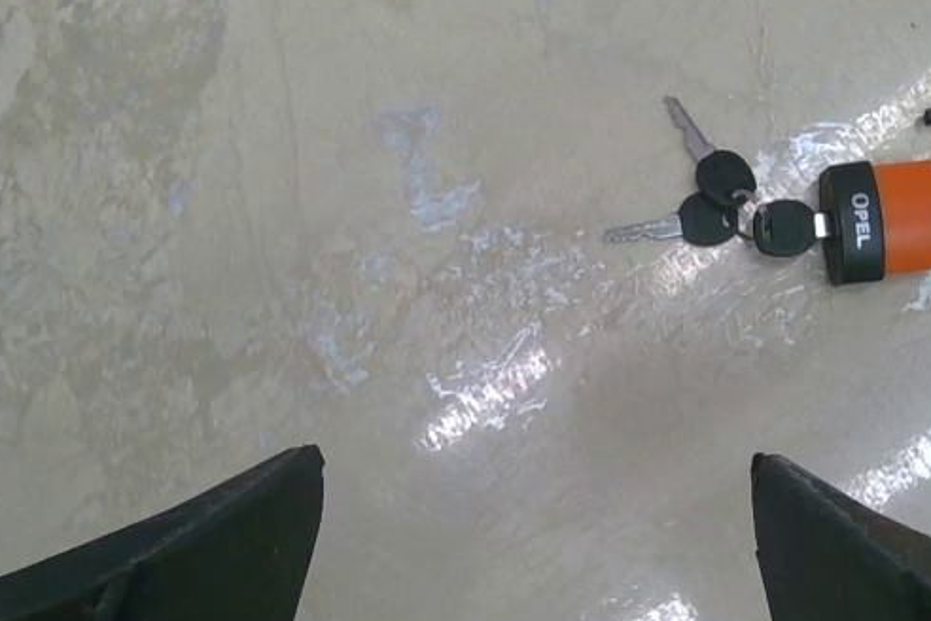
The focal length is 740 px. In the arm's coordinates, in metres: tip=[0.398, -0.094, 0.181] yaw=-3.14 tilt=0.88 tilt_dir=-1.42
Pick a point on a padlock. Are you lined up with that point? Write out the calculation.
Padlock: pixel (884, 222)
Going straight down, the gripper lands at: (616, 415)
Error right in the image ≈ 0.101 m
Error up in the image ≈ 0.074 m
Image right, in the arm's axes = (cos(yaw), sin(yaw)) = (cos(-3.14), sin(-3.14)) = (-1.000, -0.002)
Image up, in the arm's axes = (-sin(yaw), cos(yaw)) = (0.002, -1.000)
Move = error right × image right + error up × image up = 0.101 × (-1.000, -0.002) + 0.074 × (0.002, -1.000) = (-0.101, -0.074) m
Goal = tip + move = (0.398, -0.094) + (-0.101, -0.074) = (0.297, -0.168) m
Length of the move = √((-0.101)² + (-0.074)²) = 0.125 m
Lined up (within 0.02 m)? 0.125 ≥ 0.02, so no
